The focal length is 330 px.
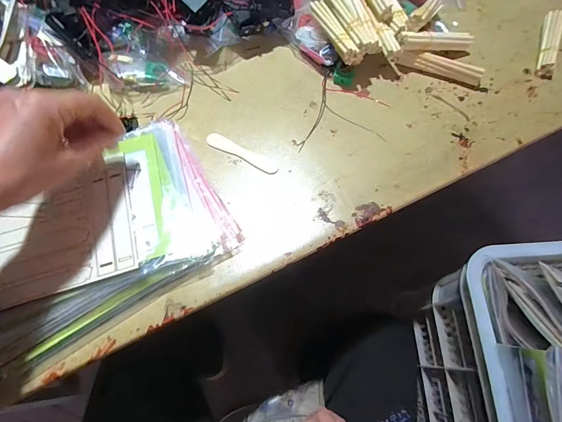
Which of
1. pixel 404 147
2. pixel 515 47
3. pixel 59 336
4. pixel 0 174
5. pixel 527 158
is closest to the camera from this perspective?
pixel 0 174

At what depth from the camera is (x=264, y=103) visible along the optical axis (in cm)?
40.9

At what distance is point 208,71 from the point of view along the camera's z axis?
0.427 m

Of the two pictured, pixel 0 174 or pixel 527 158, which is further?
pixel 527 158

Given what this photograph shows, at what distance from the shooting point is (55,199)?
0.325m

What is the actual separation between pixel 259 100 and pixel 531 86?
33.5 cm

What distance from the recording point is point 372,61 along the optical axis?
1.389 feet

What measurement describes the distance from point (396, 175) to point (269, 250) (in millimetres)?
162

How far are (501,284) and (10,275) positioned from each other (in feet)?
1.702

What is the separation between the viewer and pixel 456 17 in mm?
452

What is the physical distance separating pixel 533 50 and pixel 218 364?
3.102 feet

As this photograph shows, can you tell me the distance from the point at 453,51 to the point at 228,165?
32.6 cm

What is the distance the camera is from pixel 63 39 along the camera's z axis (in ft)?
1.314

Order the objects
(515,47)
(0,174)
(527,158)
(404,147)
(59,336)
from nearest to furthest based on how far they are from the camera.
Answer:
(0,174) → (59,336) → (404,147) → (515,47) → (527,158)

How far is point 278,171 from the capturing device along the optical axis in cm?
37.0

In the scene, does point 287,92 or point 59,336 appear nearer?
point 59,336

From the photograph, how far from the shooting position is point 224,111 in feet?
1.334

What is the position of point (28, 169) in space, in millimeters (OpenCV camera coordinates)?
(-176, -29, 237)

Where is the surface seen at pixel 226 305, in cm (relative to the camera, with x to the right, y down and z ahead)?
(-15.7, 27.6, 97.2)

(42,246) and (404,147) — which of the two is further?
(404,147)

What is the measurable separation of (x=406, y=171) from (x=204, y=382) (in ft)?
2.671

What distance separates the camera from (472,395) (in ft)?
1.375

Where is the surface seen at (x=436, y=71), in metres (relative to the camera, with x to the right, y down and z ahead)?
(0.192, -0.172, 0.409)
